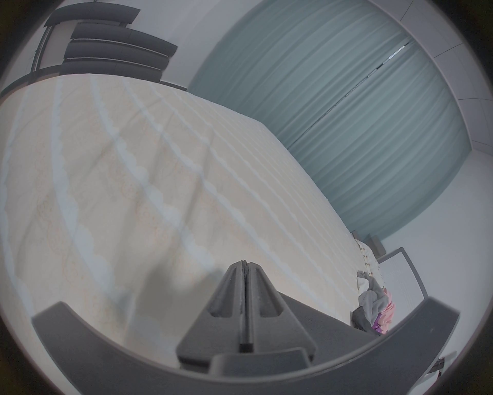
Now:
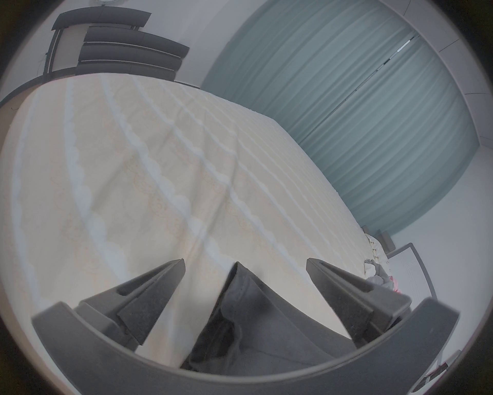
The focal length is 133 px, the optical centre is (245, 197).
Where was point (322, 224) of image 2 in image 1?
[314, 246]
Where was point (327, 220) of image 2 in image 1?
[320, 238]
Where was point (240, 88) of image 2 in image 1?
[228, 90]
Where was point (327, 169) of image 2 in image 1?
[317, 174]
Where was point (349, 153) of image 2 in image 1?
[339, 158]
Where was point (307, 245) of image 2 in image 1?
[296, 284]
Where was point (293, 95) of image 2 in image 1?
[282, 98]
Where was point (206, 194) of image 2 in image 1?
[141, 246]
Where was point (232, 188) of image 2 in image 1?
[187, 227]
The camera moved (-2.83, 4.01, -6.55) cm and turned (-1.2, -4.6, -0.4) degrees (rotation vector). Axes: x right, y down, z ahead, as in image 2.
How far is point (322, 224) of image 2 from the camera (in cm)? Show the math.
Match in image 1: (314, 246)
Lens distortion: too large to triangulate
Depth by eye ≈ 35.5 cm
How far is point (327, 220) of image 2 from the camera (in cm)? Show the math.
Match in image 1: (320, 238)
Lens distortion: too large to triangulate
Depth by eye ≈ 40.9 cm
